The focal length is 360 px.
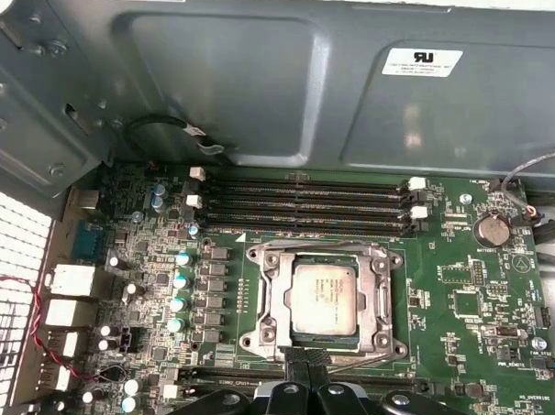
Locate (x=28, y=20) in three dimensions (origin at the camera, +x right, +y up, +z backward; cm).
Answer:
(-9.6, 7.2, -14.0)

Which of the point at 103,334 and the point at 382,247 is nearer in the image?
the point at 103,334

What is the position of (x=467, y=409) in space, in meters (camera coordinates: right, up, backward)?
(0.112, -0.120, -0.210)

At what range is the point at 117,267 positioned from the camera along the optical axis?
9.13 inches

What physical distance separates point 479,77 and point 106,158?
204 millimetres

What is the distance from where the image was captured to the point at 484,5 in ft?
0.385

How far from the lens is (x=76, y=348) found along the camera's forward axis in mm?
210

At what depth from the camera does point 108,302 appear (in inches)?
9.10

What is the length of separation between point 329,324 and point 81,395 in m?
0.151

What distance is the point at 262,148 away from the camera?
0.810 feet

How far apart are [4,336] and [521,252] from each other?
1.012ft

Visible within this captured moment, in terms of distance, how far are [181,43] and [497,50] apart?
133mm

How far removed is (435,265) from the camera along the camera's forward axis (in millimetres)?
238

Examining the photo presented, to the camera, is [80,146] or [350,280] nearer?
[80,146]

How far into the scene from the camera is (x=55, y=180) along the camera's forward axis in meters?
0.193

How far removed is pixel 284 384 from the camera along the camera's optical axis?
0.366 feet

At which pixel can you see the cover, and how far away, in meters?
(271, 303), 0.225 meters
